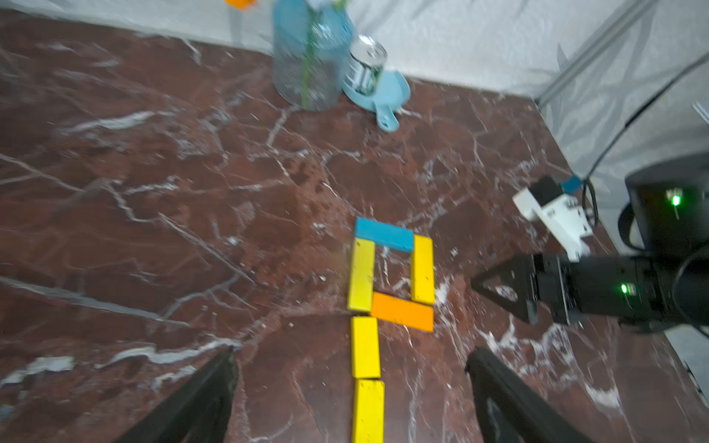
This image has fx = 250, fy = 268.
Operator: How much left-right adjustment before the fingers are lined up with the teal blue block @ x=390, y=236 (meters)? Round it.
Robot: 0.05 m to the right
Operator: Hey, is the orange block @ x=392, y=309 within 0.5 m of your fingertips right now?
Robot: yes
Operator: In 3D, how far are the fingertips from the yellow side block @ x=422, y=257 (meters)? Round it.
Robot: 0.29 m
Operator: Depth estimate for the teal blue block @ x=390, y=236, please. Answer in meters. Round it.
Robot: 0.37 m
